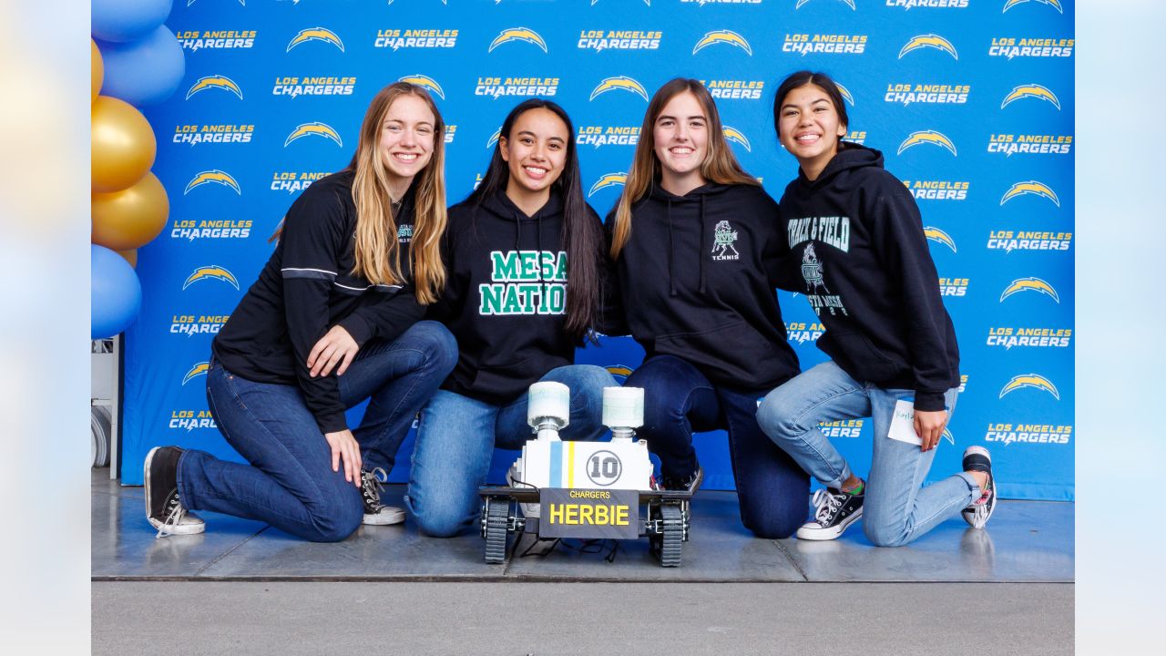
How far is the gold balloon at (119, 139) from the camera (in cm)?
277.3
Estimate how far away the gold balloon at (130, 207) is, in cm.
294.5
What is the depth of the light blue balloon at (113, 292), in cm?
283.0
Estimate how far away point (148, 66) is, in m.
2.939
